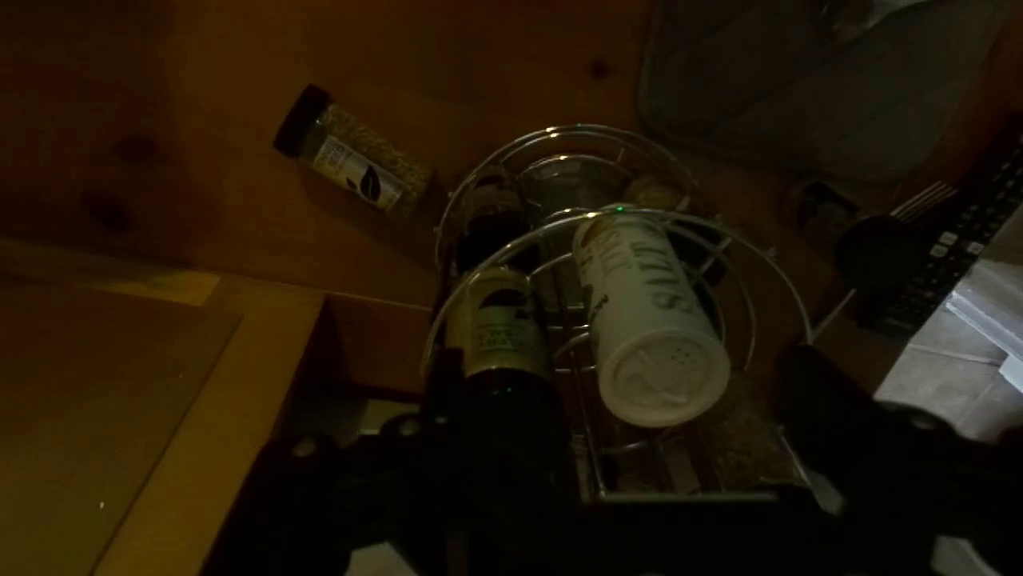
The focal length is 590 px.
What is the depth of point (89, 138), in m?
0.372
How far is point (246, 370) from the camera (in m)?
0.355
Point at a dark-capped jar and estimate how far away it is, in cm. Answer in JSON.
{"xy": [503, 336], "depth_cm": 21.0}
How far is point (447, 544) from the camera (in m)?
0.100
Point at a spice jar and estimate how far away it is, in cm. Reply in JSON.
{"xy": [360, 160], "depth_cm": 34.3}
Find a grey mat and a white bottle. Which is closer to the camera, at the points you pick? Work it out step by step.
Grey mat: pixel (808, 88), depth ≈ 36.5 cm
White bottle: pixel (646, 313), depth ≈ 18.1 cm
Compare the depths: 18.1 < 36.5
Closer: white bottle
